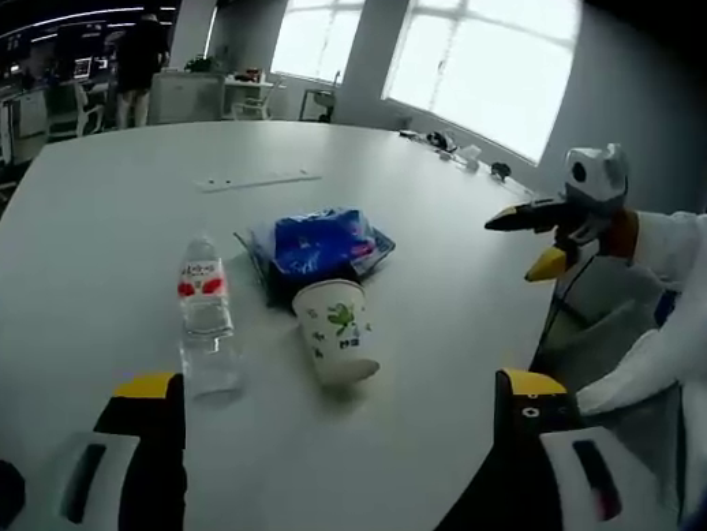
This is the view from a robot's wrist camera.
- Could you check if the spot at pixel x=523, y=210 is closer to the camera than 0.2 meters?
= No.
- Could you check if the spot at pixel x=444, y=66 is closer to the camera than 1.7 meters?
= No.
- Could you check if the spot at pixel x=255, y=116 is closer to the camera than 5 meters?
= Yes.
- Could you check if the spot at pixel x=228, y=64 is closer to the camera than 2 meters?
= No.
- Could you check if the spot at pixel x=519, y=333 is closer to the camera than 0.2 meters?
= No.
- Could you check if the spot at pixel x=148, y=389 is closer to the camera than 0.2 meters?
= Yes.
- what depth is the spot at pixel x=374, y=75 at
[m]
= 2.66
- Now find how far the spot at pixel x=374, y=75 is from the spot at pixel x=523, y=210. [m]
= 3.08
